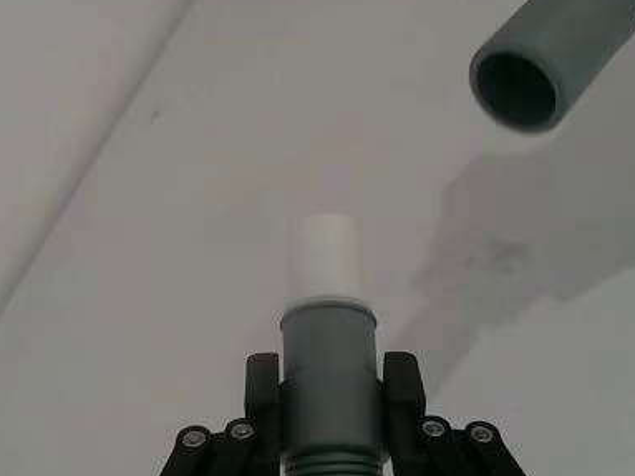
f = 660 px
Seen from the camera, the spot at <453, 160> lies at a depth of 0.335 m.
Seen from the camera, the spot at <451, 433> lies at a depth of 0.143 m.
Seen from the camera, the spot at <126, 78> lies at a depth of 0.558 m.
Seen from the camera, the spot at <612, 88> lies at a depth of 0.323 m.
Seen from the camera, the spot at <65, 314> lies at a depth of 0.380 m.
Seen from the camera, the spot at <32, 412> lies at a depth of 0.335 m.
